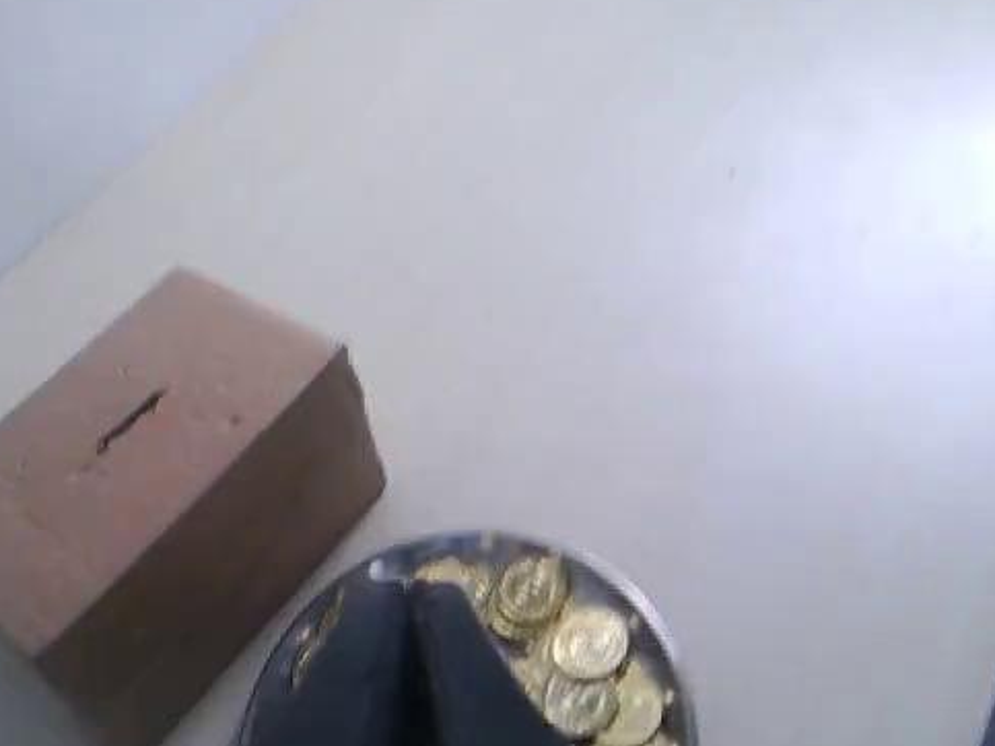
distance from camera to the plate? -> 43.5 centimetres
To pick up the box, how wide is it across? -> 19.2 centimetres
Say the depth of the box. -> 44.2 centimetres
